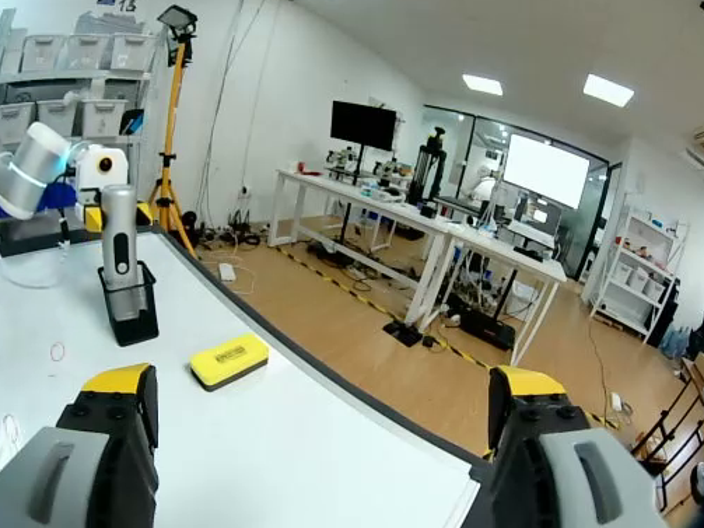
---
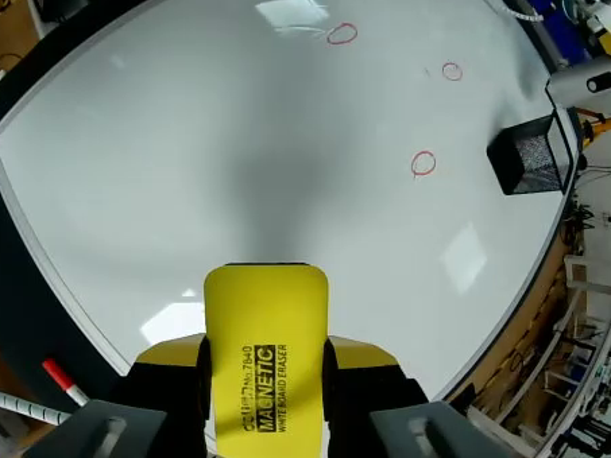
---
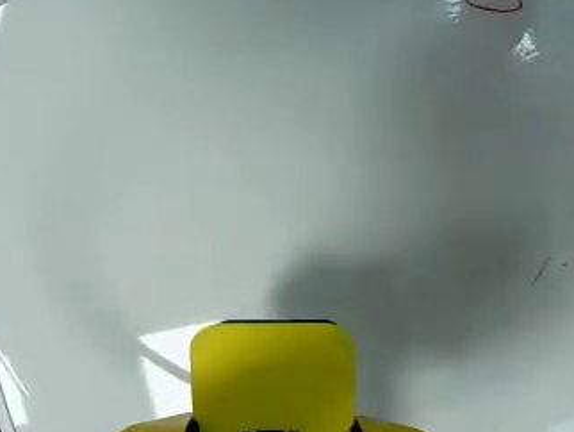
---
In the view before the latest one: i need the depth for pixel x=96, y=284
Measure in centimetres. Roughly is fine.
Along the camera's viewing axis, pixel x=96, y=284 is 19 cm out.
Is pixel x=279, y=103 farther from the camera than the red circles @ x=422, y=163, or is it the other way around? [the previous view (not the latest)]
Between pixel x=279, y=103 and the red circles @ x=422, y=163, the one lying at greater depth is the red circles @ x=422, y=163.
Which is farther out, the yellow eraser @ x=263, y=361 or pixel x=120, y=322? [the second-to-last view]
Measured from the camera, the farther of the yellow eraser @ x=263, y=361 and pixel x=120, y=322 is pixel x=120, y=322.
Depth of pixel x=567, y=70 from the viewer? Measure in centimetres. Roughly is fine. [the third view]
The depth of pixel x=567, y=70 is 17 cm.
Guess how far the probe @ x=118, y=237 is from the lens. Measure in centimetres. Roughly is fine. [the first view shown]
The estimated depth of the probe @ x=118, y=237 from the camera is 28 cm.
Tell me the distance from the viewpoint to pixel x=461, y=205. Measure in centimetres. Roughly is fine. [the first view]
The estimated depth of pixel x=461, y=205 from the camera is 318 cm.
